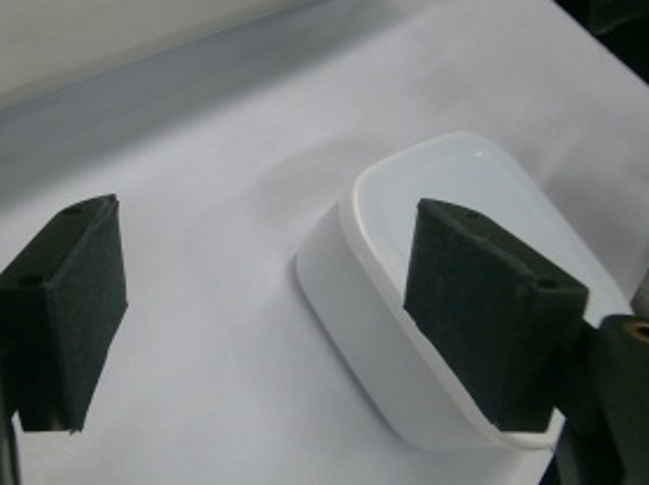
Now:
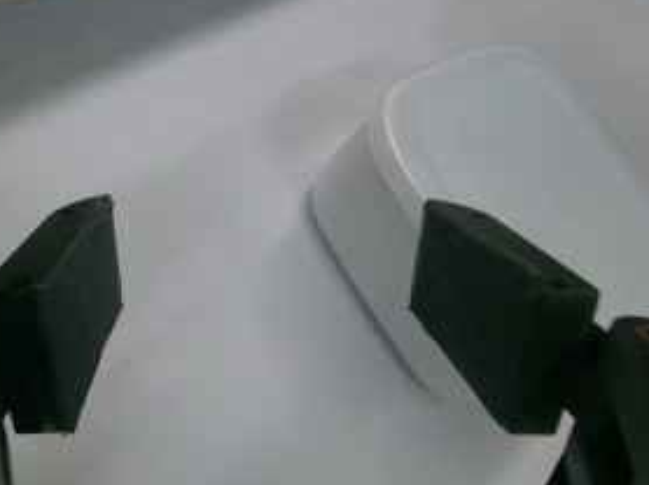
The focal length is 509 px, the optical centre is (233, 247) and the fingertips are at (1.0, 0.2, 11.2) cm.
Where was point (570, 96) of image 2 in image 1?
[521, 178]
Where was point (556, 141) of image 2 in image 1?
[508, 217]
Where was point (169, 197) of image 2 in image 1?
[167, 262]
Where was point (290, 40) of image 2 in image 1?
[276, 123]
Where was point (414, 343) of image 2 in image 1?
[389, 395]
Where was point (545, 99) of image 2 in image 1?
[498, 181]
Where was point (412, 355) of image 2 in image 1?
[387, 406]
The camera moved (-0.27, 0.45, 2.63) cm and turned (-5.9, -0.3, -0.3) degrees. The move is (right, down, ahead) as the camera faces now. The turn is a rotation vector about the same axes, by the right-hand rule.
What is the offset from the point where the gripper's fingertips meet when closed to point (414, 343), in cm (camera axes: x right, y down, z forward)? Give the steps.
Match in image 1: (389, 395)
Lens distortion: small
Corrected for the turn = (389, 395) rotated by (5.9, 0.3, 0.3) degrees = (387, 341)
Disparity in x = 387 - 414 = -27 px
Pixels from centre = 387 - 233 = 154 px
Depth = (focal length * move right - pixels from centre * move ahead) / disparity = (509 * (-0.27) - 154 * 2.63) / (-27) = (-137.43 - 405.02) / (-27) = -542.45 / (-27) = 20.1 cm
Right of the camera = (x - centre x) * depth / focal length = (414 - 233) * 20.1 / 509 = 7.1 cm
Down from the camera = (y - centre y) * depth / focal length = (343 - 247) * 20.1 / 509 = 3.8 cm
From the fingertips = (right, down, depth) - fingertips = (7.1, 3.8, 20.1) - (1.0, 0.2, 11.2) = (6.1, 3.6, 8.9) cm
Between the fingers? no
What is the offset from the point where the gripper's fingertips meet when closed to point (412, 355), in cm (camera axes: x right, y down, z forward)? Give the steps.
Match in image 1: (387, 406)
Lens distortion: small
Corrected for the turn = (387, 406) rotated by (5.9, 0.3, 0.3) degrees = (385, 351)
Disparity in x = 385 - 412 = -27 px
Pixels from centre = 385 - 233 = 152 px
Depth = (focal length * move right - pixels from centre * move ahead) / disparity = (509 * (-0.27) - 152 * 2.63) / (-27) = (-137.43 - 399.76) / (-27) = -537.19 / (-27) = 19.9 cm
Right of the camera = (x - centre x) * depth / focal length = (412 - 233) * 19.9 / 509 = 7.0 cm
Down from the camera = (y - centre y) * depth / focal length = (355 - 247) * 19.9 / 509 = 4.2 cm
From the fingertips = (right, down, depth) - fingertips = (7.0, 4.2, 19.9) - (1.0, 0.2, 11.2) = (6.0, 4.0, 8.7) cm
Between the fingers? no
